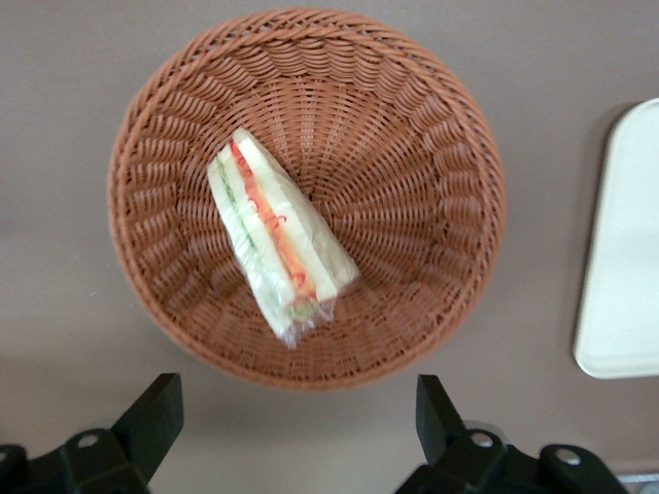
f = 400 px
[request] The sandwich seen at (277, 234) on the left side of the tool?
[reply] yes
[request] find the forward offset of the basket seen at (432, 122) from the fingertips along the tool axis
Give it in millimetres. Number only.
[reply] 153
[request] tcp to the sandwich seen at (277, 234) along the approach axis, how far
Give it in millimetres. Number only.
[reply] 104
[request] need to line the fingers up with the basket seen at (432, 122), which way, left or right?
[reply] right
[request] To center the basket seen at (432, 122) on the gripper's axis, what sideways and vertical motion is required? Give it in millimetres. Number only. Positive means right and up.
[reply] [87, 124]
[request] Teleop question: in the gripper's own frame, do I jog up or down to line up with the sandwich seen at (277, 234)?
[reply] up
